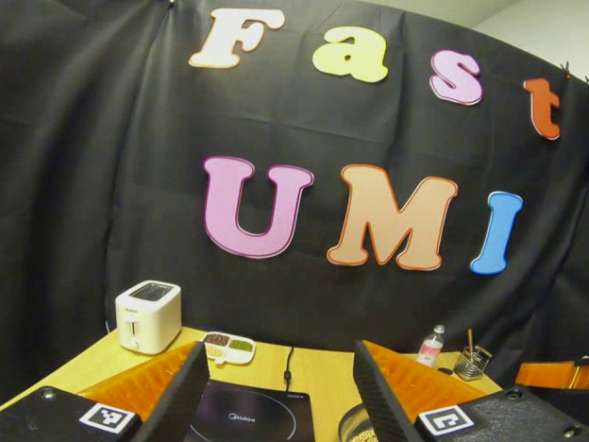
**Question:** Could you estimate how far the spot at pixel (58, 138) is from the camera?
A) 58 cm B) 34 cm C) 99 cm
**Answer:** A

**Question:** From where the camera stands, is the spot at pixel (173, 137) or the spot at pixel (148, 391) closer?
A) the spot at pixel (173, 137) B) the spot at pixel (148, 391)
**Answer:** B

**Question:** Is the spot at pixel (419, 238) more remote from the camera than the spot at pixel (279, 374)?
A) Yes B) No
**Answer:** A

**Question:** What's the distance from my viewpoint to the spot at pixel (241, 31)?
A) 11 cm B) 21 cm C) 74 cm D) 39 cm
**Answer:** C

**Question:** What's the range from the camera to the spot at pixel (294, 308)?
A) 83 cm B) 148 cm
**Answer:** A

